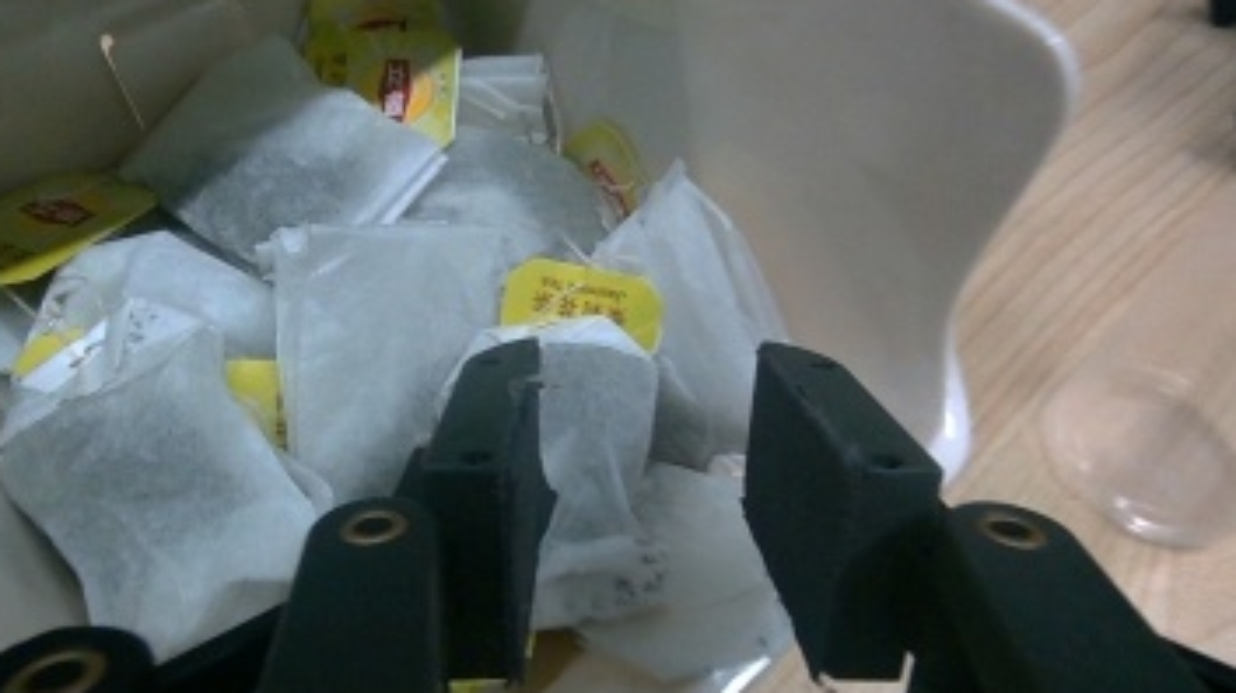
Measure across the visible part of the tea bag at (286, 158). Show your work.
Physical size ≈ 3.5 cm
Endpoints: (225, 247), (333, 91)
Apparent size = √((333 − 225)² + (247 − 91)²) = 190 px
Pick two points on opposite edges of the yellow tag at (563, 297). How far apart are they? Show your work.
Physical size ≈ 2.6 cm
Endpoints: (505, 287), (660, 316)
Apparent size = √((660 − 505)² + (316 − 287)²) = 158 px
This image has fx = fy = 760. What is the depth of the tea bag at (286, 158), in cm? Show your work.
Distance = focal length × physical size ÷ apparent size = 760 × 3.5 ÷ 190 = 14.0 cm
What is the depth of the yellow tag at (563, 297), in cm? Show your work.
Distance = focal length × physical size ÷ apparent size = 760 × 2.6 ÷ 158 = 12.5 cm
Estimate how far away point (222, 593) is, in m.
0.103
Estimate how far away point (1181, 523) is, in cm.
17.5
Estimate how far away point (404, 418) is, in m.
0.121
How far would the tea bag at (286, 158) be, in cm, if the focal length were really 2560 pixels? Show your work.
Distance = focal length × physical size ÷ apparent size = 2560 × 3.5 ÷ 190 = 47.2 cm
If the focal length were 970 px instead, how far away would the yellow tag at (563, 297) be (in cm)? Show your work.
Distance = focal length × physical size ÷ apparent size = 970 × 2.6 ÷ 158 = 16.0 cm
